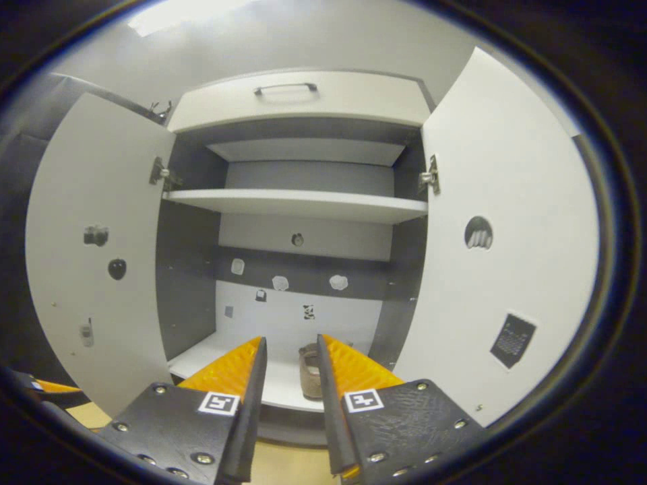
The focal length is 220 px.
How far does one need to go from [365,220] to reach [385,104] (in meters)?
0.309

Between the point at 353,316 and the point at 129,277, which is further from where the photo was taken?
the point at 353,316

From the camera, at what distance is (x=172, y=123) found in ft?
1.026

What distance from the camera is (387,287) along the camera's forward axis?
55.2 centimetres

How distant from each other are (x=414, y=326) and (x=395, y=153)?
1.331 ft

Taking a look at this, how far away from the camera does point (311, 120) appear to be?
322mm

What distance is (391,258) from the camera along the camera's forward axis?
561 millimetres

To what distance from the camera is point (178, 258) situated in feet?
1.377

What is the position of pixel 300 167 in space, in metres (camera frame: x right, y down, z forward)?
(-0.059, -0.244, 0.586)

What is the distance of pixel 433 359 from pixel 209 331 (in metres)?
0.631

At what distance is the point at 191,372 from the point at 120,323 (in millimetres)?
242

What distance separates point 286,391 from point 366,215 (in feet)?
1.533

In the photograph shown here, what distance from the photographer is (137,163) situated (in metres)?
0.248

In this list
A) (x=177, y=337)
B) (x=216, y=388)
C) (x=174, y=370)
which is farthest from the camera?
(x=177, y=337)

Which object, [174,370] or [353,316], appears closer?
[174,370]

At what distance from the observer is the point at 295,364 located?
0.500 meters

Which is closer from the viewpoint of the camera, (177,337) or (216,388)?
(216,388)

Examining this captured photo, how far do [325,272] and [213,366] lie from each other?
508mm

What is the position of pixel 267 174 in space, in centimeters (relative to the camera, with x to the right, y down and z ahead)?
(-15.9, -22.9, 59.1)

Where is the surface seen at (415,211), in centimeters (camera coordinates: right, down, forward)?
(14.7, -5.6, 32.1)

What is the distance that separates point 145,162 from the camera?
0.267 metres

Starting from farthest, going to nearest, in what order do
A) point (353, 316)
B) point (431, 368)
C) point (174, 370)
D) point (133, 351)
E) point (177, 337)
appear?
point (353, 316) → point (177, 337) → point (174, 370) → point (133, 351) → point (431, 368)

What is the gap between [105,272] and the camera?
204 mm
